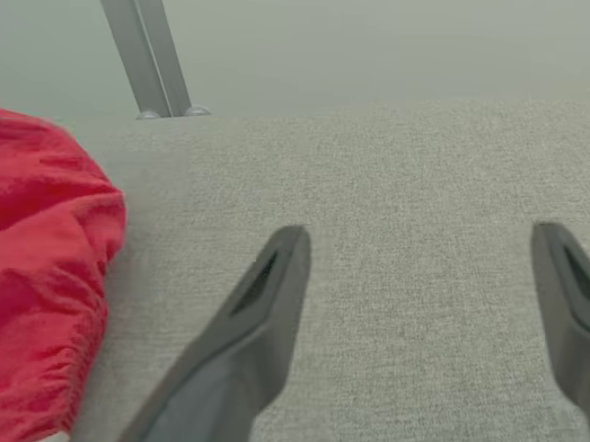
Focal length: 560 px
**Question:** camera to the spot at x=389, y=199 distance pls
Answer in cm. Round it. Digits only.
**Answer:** 32

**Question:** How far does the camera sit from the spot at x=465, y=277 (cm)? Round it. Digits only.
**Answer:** 26

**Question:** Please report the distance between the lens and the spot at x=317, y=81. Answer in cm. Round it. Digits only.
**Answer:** 79

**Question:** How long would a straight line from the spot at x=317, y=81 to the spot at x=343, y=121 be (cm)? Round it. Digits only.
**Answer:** 38

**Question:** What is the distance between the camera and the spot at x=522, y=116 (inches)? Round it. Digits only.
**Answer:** 16

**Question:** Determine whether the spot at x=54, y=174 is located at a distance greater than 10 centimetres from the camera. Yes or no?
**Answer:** yes

